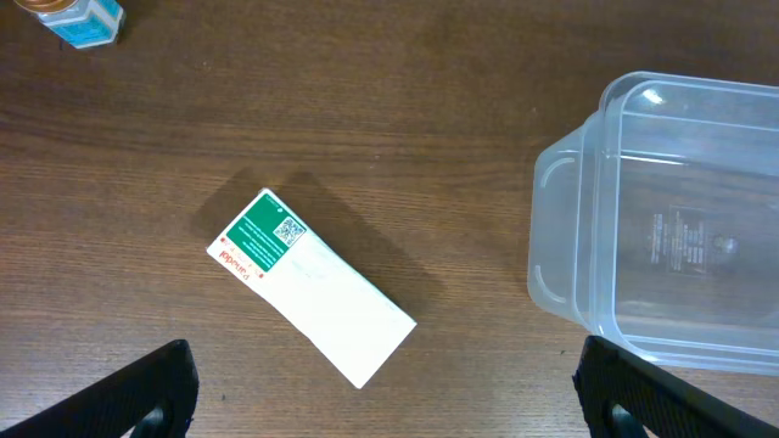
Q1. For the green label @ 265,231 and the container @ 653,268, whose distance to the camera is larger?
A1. the container

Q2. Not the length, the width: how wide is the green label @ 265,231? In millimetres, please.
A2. 32 millimetres

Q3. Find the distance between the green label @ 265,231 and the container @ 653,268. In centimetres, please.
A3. 26.4 centimetres

